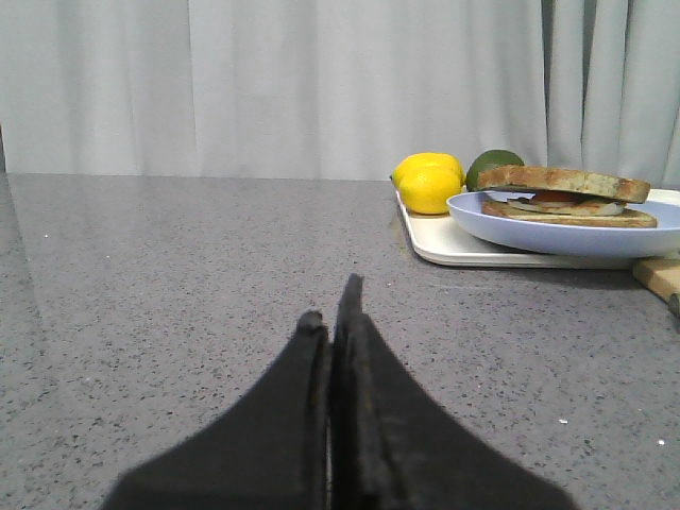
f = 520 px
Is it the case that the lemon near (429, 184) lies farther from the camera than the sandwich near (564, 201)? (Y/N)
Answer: Y
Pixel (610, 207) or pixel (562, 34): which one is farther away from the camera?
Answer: Pixel (562, 34)
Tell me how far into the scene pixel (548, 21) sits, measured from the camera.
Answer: 0.721 m
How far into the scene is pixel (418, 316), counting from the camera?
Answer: 0.363 m
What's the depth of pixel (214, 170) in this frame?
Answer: 0.786 m
